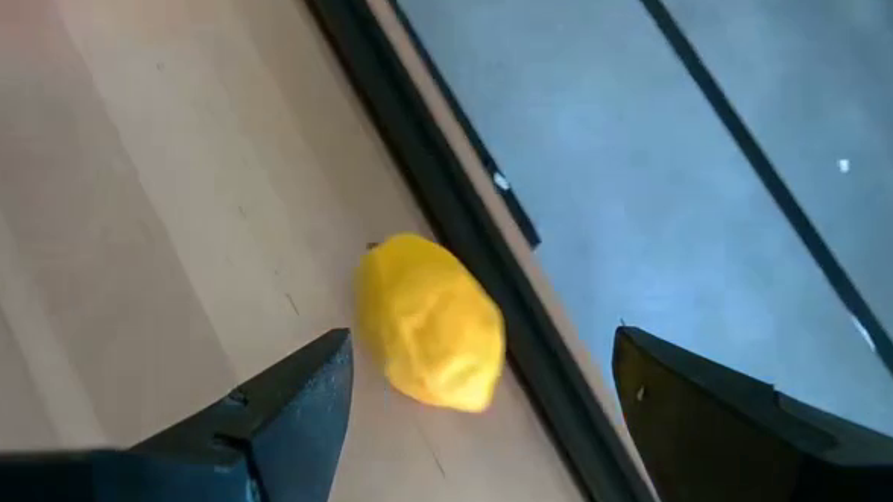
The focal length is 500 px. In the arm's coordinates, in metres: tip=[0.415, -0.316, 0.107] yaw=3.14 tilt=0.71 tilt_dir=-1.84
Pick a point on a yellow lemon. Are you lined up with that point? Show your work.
Yellow lemon: pixel (430, 320)
Where the gripper would land if lowered vertically: (422, 382)
Gap right in the picture ≈ 0.001 m
Gap up in the picture ≈ 0.019 m
Picture right, in the arm's axes = (cos(yaw), sin(yaw)) = (cos(3.14), sin(3.14)) = (-1.000, 0.002)
Picture up, in the arm's axes = (-sin(yaw), cos(yaw)) = (-0.002, -1.000)
Move = gap right * picture right + gap up * picture up = 0.001 * (-1.000, 0.002) + 0.019 * (-0.002, -1.000) = (-0.001, -0.019) m
Target = tip + move = (0.415, -0.316) + (-0.001, -0.019) = (0.414, -0.335) m
Distance to move = sqrt((-0.001)^2 + (-0.019)^2) = 0.019 m
Lined up (within 0.02 m)? 0.019 < 0.02, so yes
